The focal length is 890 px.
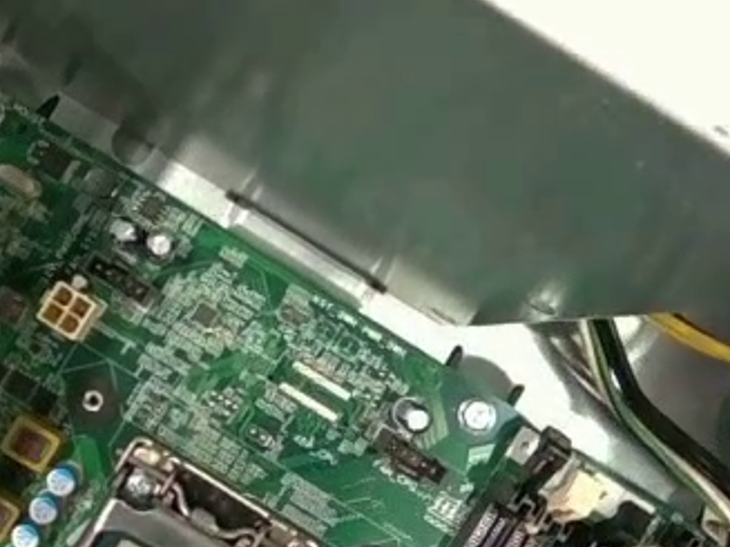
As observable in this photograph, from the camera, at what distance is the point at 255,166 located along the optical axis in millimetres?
168

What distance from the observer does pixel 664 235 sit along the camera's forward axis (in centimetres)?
9.0

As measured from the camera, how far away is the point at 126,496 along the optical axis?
0.635 feet

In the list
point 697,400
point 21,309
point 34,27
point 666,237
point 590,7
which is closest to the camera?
point 590,7

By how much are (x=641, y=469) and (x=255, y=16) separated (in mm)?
166

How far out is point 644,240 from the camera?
95mm

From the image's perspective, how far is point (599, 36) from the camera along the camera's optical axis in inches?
2.69

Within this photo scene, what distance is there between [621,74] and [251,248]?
0.145m

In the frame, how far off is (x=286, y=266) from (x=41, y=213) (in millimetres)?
58

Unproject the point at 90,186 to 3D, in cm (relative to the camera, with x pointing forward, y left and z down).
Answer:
(19.8, 6.3, -2.0)

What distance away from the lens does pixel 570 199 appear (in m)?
0.095

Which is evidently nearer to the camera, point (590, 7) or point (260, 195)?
point (590, 7)

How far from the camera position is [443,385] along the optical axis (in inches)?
8.26

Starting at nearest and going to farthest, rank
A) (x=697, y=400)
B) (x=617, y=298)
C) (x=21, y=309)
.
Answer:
(x=617, y=298), (x=21, y=309), (x=697, y=400)

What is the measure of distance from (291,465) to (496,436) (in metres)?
0.049

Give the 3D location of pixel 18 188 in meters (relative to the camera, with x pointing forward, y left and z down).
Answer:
(0.198, 0.080, -0.020)

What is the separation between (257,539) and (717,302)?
0.129 meters

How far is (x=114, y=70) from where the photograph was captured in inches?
6.22

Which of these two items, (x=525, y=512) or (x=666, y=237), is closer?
(x=666, y=237)

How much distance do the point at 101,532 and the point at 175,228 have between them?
7.2cm

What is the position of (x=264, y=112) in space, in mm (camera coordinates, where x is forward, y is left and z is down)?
(129, 15, -23)

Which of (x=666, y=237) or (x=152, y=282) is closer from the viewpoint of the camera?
(x=666, y=237)

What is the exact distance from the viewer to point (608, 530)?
195mm
